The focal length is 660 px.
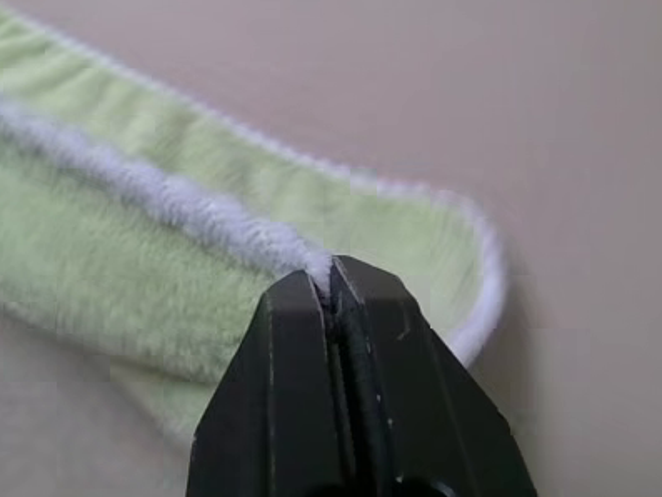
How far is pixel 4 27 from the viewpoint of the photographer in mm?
283

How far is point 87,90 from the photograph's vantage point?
24.6 centimetres

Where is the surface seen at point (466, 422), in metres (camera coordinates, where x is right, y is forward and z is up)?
(0.013, 0.066, -0.017)

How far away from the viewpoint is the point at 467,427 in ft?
0.216

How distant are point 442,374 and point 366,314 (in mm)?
11

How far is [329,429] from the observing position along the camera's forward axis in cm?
6.3

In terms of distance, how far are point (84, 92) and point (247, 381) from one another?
0.208 metres

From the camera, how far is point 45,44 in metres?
0.278

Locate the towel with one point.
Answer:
[39, 217]

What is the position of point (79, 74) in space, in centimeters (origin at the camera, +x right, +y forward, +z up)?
(-10.3, 26.0, 7.2)

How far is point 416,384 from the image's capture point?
68 mm

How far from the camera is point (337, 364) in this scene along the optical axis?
0.252 ft

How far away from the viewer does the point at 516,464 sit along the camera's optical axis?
0.064m
